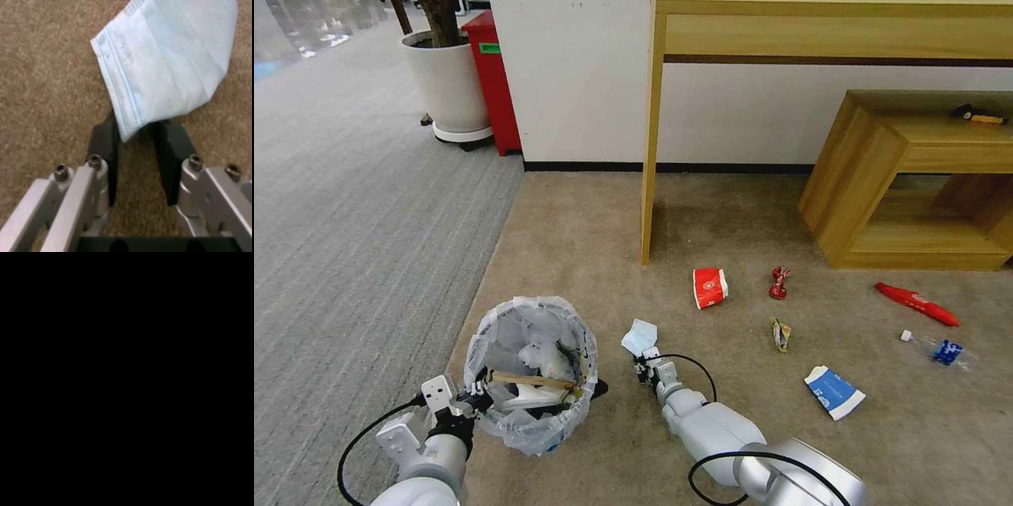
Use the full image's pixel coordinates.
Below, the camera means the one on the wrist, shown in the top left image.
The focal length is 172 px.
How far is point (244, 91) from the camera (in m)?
0.149
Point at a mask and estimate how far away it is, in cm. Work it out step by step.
Position in the image: (171, 66)
Opposite edges: (104, 78), (233, 37)
Size in the image = √((233 − 104)² + (78 − 37)²) = 135 px
Actual size ≈ 9.8 cm
Depth = focal length × actual size / size in the image = 172 × 9.8 / 135 = 12.5 cm
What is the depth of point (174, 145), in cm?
9.1
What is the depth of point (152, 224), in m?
0.104
